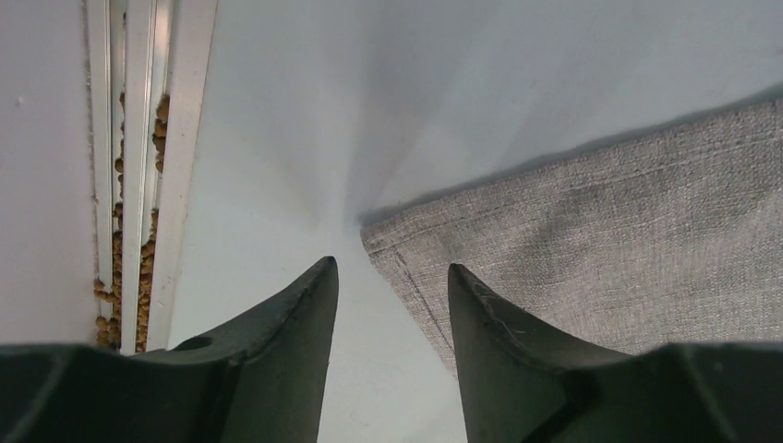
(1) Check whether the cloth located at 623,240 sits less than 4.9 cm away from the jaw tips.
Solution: No
